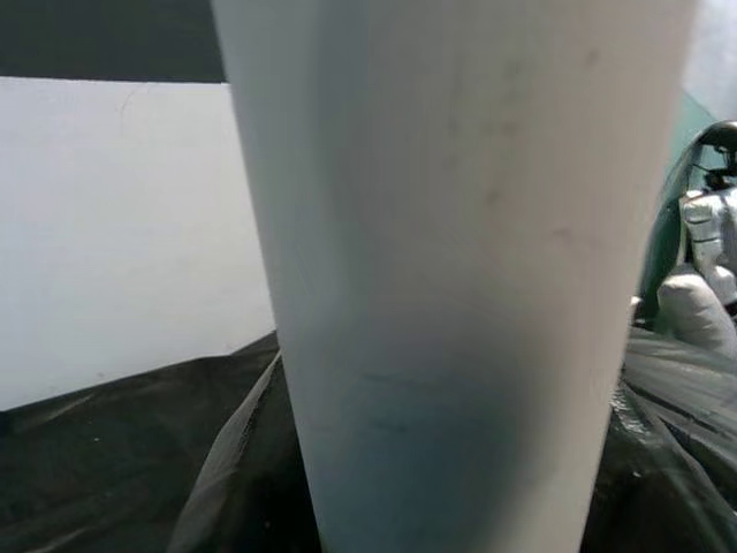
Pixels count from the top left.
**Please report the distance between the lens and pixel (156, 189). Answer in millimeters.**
461 millimeters

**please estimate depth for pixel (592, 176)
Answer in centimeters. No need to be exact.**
5 centimeters

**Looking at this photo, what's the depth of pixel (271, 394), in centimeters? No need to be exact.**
7 centimeters

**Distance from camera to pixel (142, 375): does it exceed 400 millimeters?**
yes

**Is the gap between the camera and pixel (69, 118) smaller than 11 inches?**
no

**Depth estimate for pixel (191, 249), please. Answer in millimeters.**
505 millimeters

